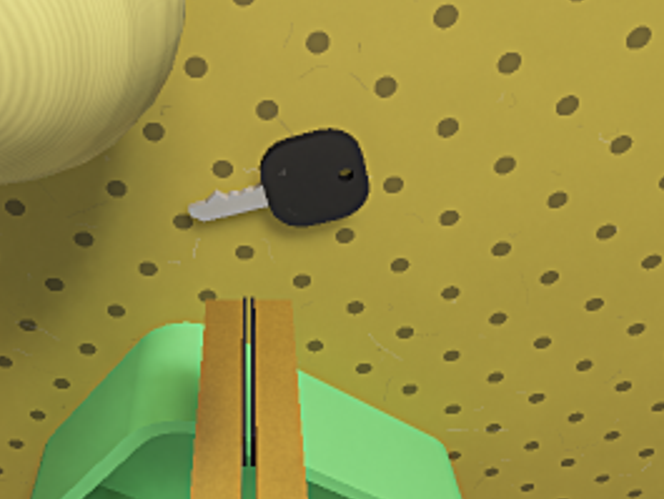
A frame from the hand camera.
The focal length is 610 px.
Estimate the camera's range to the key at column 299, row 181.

6.4 inches

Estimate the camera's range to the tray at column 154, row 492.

9.8 inches

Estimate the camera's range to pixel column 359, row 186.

6.5 inches

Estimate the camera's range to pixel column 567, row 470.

10.8 inches

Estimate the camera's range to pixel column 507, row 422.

9.8 inches

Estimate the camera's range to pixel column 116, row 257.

6.8 inches

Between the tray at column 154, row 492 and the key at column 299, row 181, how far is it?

6.2 inches

